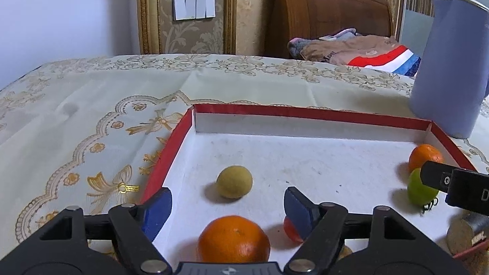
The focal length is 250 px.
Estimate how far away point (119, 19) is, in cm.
77.6
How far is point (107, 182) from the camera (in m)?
0.211
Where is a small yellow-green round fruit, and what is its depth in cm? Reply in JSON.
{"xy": [235, 180], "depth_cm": 19.2}
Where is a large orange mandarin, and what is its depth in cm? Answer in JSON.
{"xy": [231, 239], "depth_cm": 13.0}
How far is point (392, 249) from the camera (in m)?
0.058
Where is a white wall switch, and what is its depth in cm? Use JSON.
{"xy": [211, 0], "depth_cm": 86.8}
